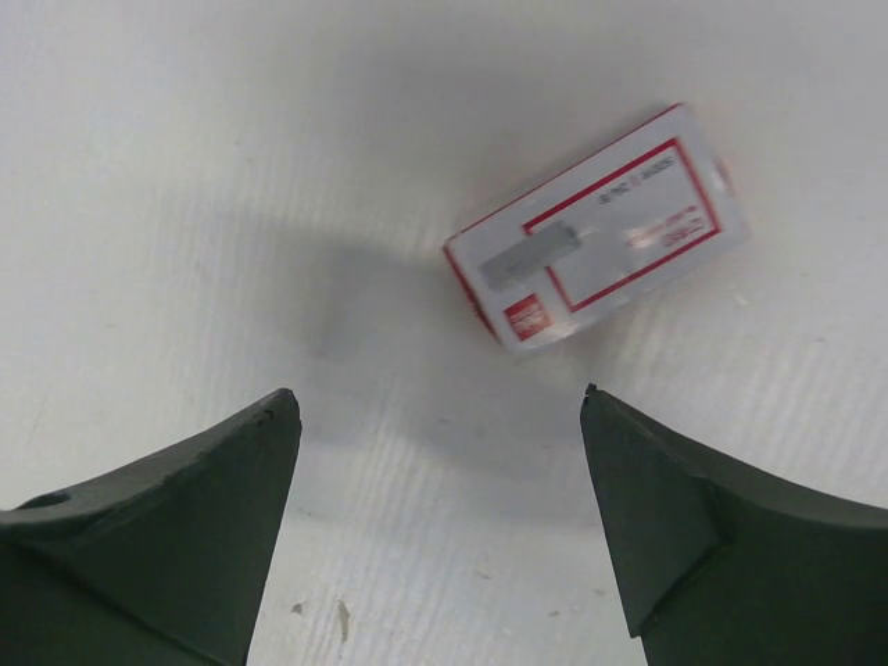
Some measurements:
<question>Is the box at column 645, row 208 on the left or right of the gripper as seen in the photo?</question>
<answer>right</answer>
